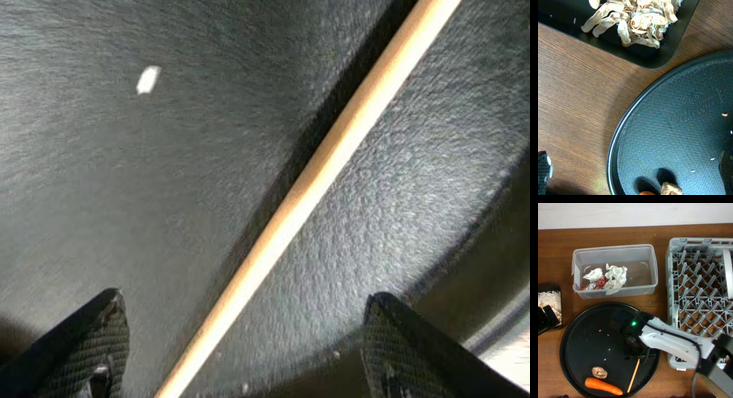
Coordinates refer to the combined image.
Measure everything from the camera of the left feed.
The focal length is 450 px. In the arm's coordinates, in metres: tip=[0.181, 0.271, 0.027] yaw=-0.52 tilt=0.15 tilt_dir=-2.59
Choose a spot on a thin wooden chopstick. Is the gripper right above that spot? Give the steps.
Thin wooden chopstick: at (361, 123)
Going straight down, the gripper lands at: (255, 207)
Offset right in the image ≈ 0.025 m
Offset up in the image ≈ 0.028 m
Image right, in the arm's axes = (cos(yaw), sin(yaw)) = (cos(-0.52), sin(-0.52)) = (0.868, -0.497)
Image up, in the arm's axes = (-sin(yaw), cos(yaw)) = (0.497, 0.868)
Move = offset right * image right + offset up * image up = 0.025 * (0.868, -0.497) + 0.028 * (0.497, 0.868) = (0.036, 0.012) m
Target = tip + move = (0.181, 0.271) + (0.036, 0.012) = (0.217, 0.283) m
Distance to move = sqrt(0.036^2 + 0.012^2) = 0.038 m
Lined up (within 0.02 m)? 0.038 >= 0.02, so no
